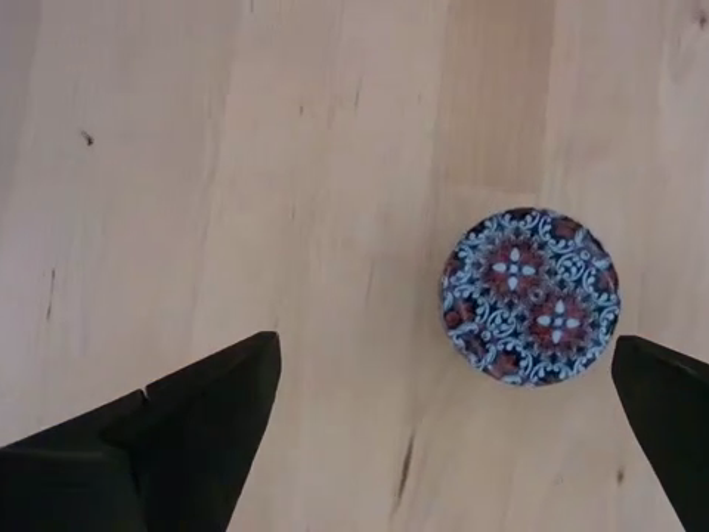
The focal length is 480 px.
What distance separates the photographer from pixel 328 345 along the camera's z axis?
8.21 inches

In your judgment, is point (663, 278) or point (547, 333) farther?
point (663, 278)

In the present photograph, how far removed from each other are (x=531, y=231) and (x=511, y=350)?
0.04 metres

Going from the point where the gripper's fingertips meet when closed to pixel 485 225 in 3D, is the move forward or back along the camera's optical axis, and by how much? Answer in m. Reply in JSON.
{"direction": "forward", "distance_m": 0.057}

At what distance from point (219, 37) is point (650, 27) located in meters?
0.20

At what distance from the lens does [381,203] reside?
211mm

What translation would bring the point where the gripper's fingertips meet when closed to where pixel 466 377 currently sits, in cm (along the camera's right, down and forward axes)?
(2.7, 2.7, 9.2)

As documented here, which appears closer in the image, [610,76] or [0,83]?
[610,76]

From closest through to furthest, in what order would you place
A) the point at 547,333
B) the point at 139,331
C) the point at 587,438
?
1. the point at 547,333
2. the point at 587,438
3. the point at 139,331

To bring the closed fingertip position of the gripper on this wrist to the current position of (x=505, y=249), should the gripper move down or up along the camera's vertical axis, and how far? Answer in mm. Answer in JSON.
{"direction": "up", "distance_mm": 26}

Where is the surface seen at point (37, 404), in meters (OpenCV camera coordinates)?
(-0.139, 0.061, 0.223)

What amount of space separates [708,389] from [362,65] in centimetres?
19.1

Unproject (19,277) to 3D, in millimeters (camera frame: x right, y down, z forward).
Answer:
(-150, 5, 229)

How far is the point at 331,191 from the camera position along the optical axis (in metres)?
0.21

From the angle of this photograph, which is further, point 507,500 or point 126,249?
point 126,249

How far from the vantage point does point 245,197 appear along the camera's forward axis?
219 mm

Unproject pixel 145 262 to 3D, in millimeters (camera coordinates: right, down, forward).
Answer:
(-93, -2, 223)

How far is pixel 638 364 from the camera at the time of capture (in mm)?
91

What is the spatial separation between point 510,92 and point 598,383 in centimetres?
13.3

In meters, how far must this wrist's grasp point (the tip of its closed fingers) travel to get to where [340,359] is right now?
0.10

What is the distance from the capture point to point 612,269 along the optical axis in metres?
0.16

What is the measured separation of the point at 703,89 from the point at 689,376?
0.18 meters

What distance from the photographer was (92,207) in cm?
22.8

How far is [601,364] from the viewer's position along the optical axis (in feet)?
0.63

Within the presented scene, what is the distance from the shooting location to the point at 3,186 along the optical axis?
0.23 m

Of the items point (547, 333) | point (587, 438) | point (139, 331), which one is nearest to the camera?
point (547, 333)

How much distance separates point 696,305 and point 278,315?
0.18 m
